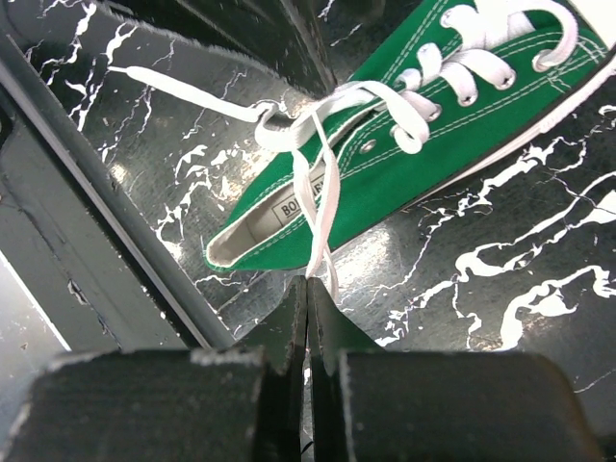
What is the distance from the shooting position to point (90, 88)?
0.30 metres

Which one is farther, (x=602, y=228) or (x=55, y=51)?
(x=55, y=51)

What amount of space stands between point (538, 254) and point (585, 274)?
0.03 meters

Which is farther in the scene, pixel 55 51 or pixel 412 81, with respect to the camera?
pixel 55 51

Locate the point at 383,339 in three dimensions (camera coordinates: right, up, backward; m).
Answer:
(0.049, -0.072, -0.259)

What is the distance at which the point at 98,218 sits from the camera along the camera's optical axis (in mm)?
327

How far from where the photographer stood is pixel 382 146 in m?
0.18

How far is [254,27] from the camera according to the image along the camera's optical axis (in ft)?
0.38

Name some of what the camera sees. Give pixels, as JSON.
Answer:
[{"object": "lace", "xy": [322, 208]}]

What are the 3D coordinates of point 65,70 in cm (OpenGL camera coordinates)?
(-20.2, 13.5, -30.6)

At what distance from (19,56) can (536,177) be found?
1.347 feet

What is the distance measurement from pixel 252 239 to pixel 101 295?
0.687ft

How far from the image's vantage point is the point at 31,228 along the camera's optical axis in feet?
1.15

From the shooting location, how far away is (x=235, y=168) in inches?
10.68

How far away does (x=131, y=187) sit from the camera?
307 millimetres

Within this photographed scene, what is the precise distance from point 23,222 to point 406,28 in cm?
37.2

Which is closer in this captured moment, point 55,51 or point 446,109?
point 446,109

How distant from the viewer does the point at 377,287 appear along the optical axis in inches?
9.96
